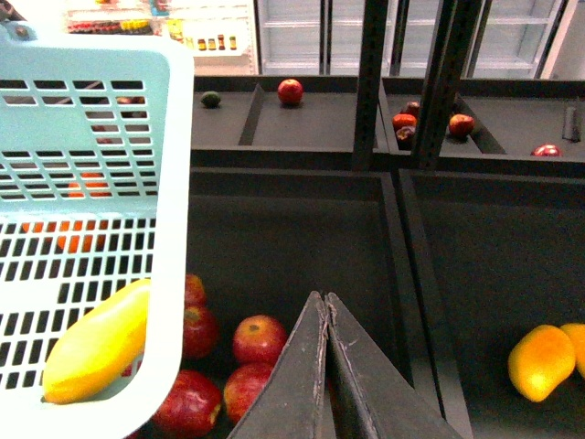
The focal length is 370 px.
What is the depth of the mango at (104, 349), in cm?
30.9
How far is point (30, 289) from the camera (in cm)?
37.1
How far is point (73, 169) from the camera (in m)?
0.358
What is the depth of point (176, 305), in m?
0.198
